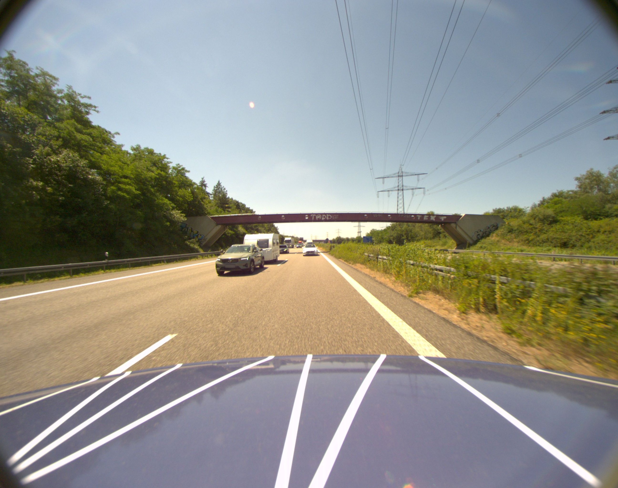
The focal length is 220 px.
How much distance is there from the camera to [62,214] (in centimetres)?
1585

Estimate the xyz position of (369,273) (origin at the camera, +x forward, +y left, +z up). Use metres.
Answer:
(11.07, -3.01, -1.38)

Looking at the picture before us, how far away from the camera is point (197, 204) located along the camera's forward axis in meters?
41.9

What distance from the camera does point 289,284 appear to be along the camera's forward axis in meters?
8.83

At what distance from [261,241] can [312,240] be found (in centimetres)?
4905

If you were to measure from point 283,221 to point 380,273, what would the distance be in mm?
29964

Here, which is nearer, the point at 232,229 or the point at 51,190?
the point at 51,190

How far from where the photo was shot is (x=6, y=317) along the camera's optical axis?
5.54 meters

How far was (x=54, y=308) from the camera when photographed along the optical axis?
6.30m

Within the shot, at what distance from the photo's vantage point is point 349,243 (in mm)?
24178

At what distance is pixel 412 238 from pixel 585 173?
35.6m

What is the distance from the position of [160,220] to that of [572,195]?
76.0 meters

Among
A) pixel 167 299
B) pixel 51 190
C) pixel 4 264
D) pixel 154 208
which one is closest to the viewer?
pixel 167 299

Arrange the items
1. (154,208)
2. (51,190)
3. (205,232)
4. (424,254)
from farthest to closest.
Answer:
(205,232) > (154,208) > (51,190) > (424,254)

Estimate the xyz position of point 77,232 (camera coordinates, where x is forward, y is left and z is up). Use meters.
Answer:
(17.13, 18.35, 1.11)

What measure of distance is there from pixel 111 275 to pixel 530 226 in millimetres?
48974

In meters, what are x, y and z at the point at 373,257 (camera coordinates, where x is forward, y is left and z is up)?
(12.89, -3.74, -0.67)

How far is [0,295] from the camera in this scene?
332 inches

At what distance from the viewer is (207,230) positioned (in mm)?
36580

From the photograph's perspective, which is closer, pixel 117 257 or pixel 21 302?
pixel 21 302

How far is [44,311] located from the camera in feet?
19.9

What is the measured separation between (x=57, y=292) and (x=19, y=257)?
30.5 feet

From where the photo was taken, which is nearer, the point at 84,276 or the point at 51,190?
the point at 84,276
